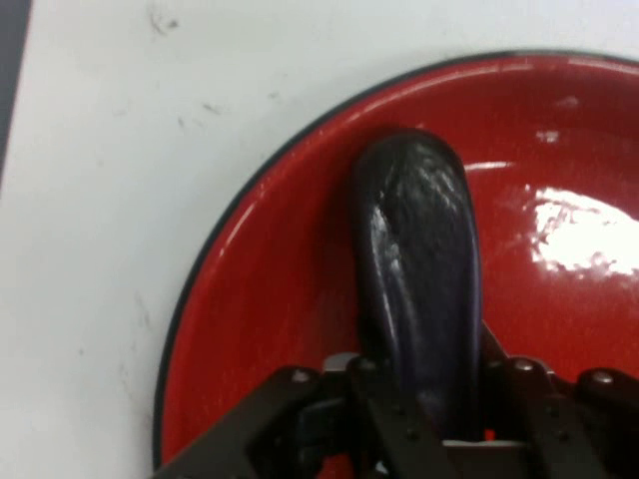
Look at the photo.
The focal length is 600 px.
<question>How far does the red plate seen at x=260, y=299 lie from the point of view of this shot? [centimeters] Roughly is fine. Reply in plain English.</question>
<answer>The depth is 22 cm.</answer>
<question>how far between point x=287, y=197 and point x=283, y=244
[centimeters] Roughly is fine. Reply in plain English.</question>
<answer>Looks like 2 cm.</answer>
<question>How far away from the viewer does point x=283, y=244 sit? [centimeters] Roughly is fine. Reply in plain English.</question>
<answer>22 cm or so.</answer>
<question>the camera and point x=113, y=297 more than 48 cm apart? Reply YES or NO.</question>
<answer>NO</answer>
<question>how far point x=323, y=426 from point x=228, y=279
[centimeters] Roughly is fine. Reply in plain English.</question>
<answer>Roughly 9 cm in a straight line.</answer>
